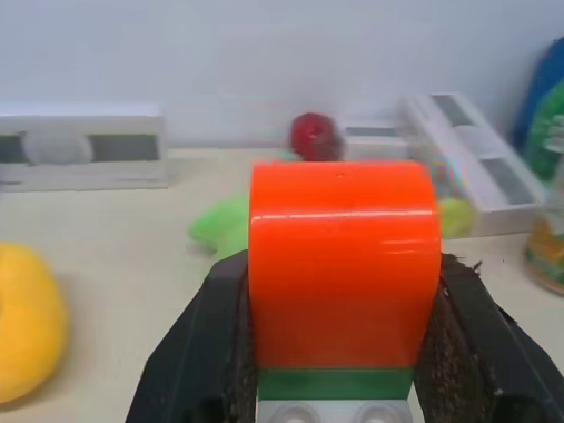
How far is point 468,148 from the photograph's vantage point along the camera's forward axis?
44.6cm

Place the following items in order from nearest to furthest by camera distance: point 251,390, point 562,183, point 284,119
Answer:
point 251,390 < point 562,183 < point 284,119

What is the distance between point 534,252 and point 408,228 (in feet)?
1.055

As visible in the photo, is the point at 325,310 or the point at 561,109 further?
the point at 561,109

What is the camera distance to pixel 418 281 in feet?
0.251

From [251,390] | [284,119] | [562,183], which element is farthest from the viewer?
[284,119]

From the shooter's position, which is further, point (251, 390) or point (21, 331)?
point (21, 331)

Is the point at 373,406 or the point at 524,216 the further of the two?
the point at 524,216

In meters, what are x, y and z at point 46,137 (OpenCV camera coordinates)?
(-0.215, -0.068, 0.409)

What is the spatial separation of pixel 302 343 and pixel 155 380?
29 millimetres

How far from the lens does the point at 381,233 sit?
0.250 ft

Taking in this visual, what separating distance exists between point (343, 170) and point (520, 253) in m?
0.361

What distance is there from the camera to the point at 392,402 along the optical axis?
90 mm

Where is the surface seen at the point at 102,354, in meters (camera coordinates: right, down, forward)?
(-0.107, 0.086, 0.265)

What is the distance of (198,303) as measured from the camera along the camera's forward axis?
7.5 cm

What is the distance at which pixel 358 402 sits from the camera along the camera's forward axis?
0.298 feet

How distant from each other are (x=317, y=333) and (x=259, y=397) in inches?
0.85

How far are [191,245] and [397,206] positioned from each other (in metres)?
0.299

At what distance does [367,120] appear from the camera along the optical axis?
0.567 metres

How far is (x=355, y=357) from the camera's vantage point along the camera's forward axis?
3.37 inches

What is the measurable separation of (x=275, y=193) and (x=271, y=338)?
0.028 m

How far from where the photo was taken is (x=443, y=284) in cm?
7.8

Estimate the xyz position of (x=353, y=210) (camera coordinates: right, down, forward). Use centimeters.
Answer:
(1.3, 0.0, 7.8)
